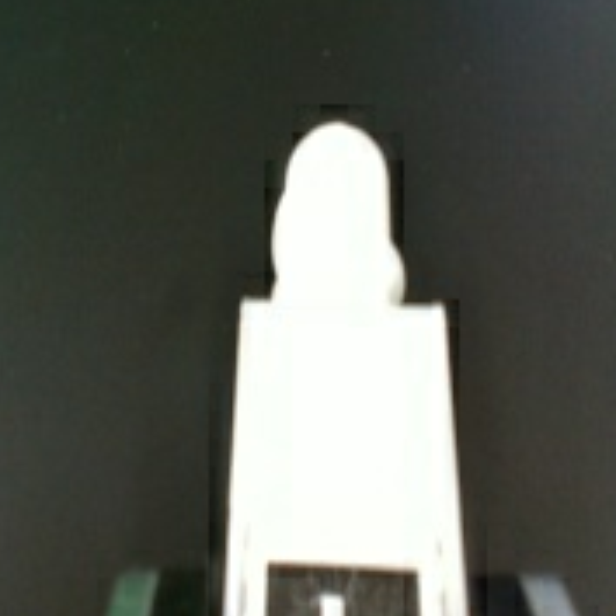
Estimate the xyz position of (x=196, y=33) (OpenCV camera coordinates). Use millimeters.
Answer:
(-30, -41, 147)

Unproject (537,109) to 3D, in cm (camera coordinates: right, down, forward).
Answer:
(5.6, -2.7, 13.7)

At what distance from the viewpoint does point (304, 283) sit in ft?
0.31

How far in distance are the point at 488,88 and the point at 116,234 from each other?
9.3 centimetres

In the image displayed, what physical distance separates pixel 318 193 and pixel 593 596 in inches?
2.53

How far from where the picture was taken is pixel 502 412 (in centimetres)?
11.2

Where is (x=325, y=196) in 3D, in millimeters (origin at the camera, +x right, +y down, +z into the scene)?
(3, -11, 98)

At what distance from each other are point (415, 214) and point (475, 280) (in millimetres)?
16

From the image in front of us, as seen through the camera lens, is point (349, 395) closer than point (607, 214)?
Yes

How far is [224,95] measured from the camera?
0.457 ft

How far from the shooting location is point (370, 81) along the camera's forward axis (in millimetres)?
140

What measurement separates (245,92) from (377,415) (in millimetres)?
77

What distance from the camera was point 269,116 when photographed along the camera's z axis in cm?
13.7

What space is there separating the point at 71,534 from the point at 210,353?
0.109ft

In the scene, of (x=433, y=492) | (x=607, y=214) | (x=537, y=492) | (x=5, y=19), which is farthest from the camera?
(x=5, y=19)

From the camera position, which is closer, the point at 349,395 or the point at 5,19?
the point at 349,395

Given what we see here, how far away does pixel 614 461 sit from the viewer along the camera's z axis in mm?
108

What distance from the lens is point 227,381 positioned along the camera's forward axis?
0.11 meters

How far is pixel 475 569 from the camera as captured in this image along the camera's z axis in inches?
4.00

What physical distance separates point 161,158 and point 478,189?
2.97 inches

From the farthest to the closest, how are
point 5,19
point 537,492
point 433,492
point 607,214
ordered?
point 5,19
point 607,214
point 537,492
point 433,492

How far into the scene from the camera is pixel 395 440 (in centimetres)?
7.8

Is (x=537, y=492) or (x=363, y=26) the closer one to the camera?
(x=537, y=492)
